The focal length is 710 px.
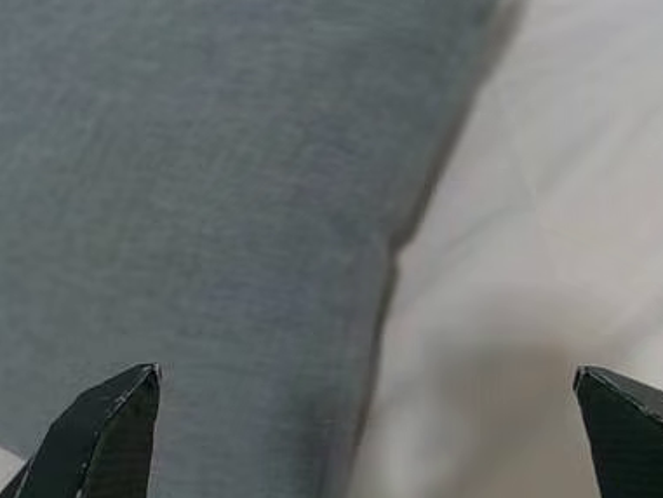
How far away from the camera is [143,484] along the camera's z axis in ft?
0.315

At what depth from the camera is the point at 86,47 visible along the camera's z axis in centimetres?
26.3

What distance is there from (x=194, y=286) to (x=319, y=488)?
0.085 meters

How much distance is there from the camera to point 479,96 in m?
0.320

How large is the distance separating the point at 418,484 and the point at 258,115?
145 millimetres

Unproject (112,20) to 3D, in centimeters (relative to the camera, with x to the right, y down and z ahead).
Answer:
(-8.1, -8.3, 26.2)

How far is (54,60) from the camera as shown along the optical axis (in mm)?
269

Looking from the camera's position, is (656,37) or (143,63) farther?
(656,37)

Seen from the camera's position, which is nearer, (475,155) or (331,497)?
(331,497)

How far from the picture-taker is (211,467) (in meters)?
0.224

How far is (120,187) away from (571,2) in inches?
8.48

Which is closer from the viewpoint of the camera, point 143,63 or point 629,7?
point 143,63

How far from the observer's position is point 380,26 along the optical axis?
0.805ft

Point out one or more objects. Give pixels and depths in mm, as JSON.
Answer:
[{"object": "pillow", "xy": [141, 185], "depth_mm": 234}]

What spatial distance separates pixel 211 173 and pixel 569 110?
0.159m

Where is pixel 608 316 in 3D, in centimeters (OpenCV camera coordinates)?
(10.1, 2.5, 26.0)

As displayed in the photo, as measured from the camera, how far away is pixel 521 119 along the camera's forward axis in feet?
1.008

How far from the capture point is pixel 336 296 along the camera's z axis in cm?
24.6
